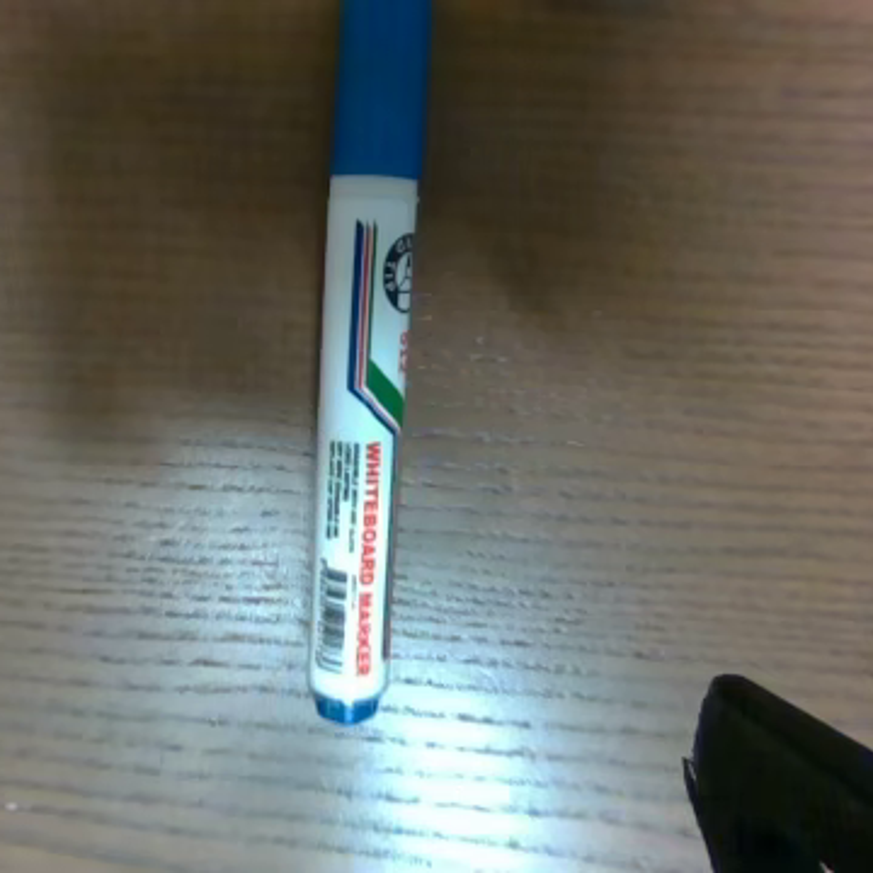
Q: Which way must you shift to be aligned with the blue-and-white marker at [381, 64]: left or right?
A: right
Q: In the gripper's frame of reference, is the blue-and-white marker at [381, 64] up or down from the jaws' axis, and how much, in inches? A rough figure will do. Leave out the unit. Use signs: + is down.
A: -3
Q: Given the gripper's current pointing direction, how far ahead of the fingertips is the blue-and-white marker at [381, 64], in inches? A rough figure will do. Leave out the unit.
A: 3
